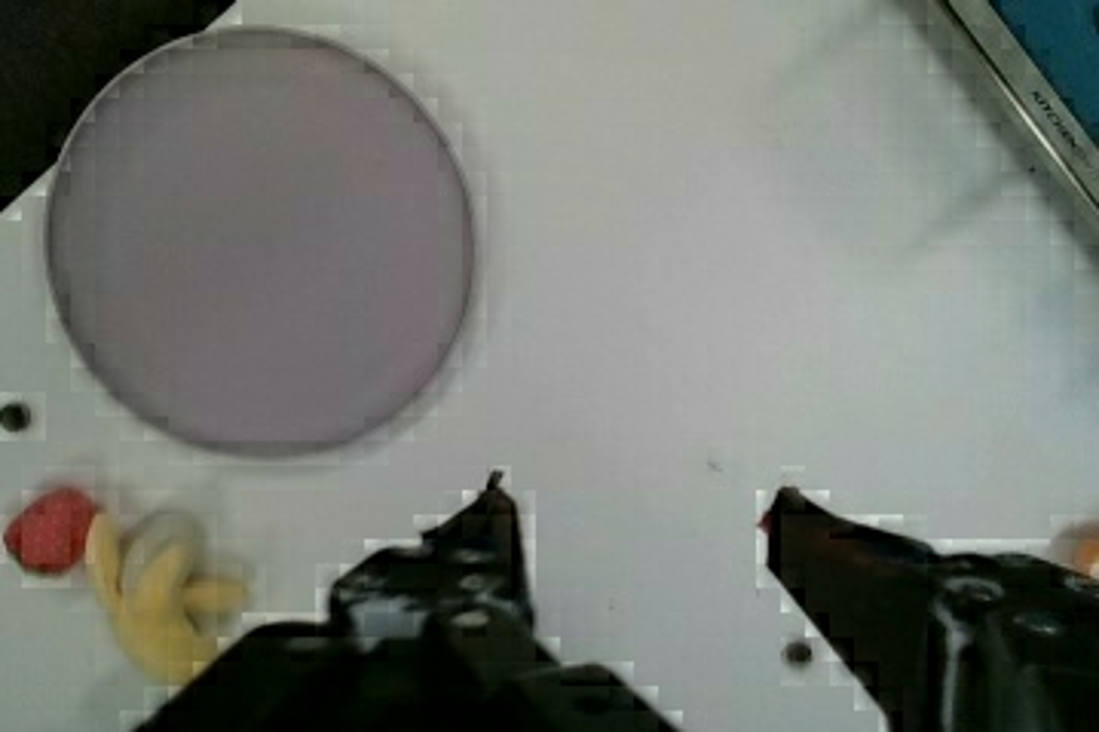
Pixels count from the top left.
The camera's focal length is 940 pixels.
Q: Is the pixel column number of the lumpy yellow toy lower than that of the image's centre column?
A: yes
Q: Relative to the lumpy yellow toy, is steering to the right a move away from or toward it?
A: away from
